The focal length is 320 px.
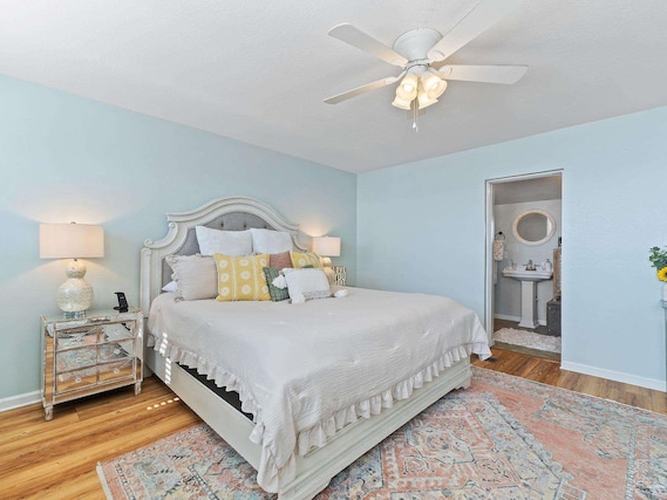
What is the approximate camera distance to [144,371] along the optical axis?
2803 millimetres

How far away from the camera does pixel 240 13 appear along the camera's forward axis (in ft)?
5.35

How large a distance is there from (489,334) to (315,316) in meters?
2.83

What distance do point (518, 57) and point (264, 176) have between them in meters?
2.69

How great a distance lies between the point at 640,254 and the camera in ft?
9.62

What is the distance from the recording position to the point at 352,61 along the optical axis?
2.05 meters

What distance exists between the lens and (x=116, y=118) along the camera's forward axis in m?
2.71

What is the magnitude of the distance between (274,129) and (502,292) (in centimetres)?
468

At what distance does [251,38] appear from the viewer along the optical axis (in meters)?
1.82

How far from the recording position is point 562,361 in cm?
332

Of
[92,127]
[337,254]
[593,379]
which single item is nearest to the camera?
[92,127]

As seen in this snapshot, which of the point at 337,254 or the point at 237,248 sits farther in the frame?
the point at 337,254

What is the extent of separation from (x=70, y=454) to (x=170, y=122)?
270 centimetres

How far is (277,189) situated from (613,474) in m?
3.67

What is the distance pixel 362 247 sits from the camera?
5.09 metres

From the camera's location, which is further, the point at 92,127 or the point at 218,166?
the point at 218,166

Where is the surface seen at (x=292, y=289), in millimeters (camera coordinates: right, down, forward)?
(-342, 327, 2640)

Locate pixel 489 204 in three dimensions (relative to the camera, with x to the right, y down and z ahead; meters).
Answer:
(1.84, -0.54, 3.88)

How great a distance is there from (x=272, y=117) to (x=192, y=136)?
897mm

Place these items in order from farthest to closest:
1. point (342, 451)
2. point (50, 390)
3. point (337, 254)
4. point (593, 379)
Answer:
point (337, 254) > point (593, 379) > point (50, 390) > point (342, 451)

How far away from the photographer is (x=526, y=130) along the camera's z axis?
3.34 meters

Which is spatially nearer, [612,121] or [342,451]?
[342,451]

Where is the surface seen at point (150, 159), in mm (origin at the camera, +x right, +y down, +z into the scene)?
(-1696, -836, 2921)
